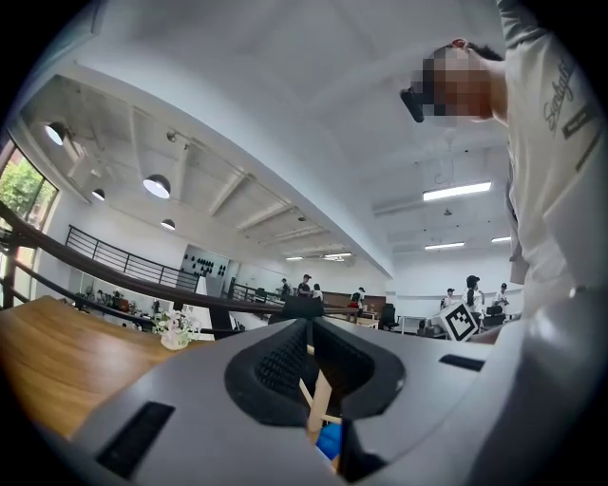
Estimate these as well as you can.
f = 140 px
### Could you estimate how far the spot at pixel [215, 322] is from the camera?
roughly 10.7 feet

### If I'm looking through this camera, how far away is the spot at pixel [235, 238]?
roughly 22.0 feet

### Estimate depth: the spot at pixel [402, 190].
roughly 9.7 feet

